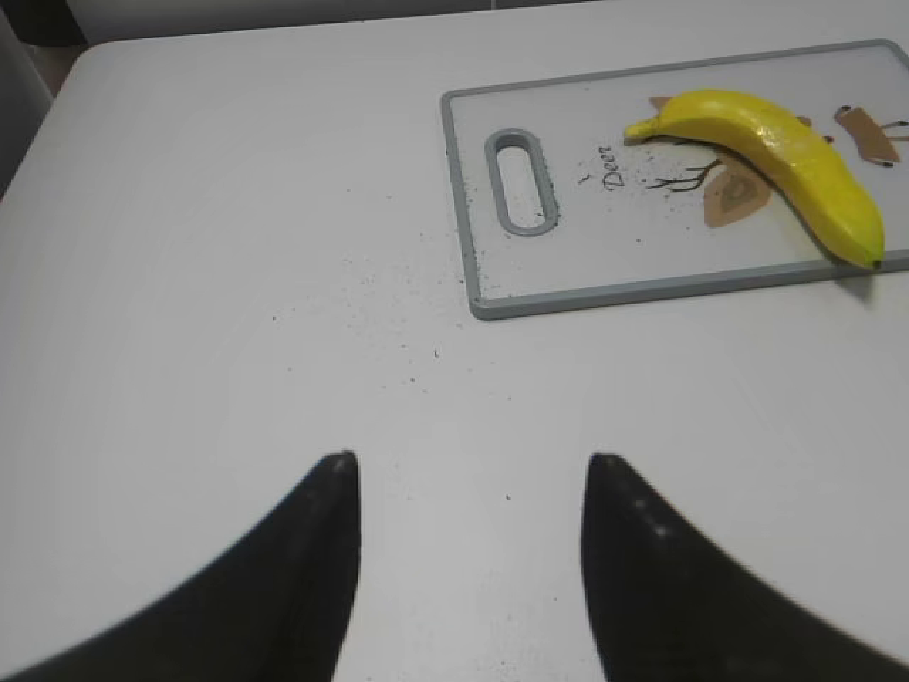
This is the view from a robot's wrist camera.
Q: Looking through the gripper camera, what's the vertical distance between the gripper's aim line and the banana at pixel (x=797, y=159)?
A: 1.3 centimeters up
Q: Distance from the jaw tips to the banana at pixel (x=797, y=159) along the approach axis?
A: 34.7 centimeters
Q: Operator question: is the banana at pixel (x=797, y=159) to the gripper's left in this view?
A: no
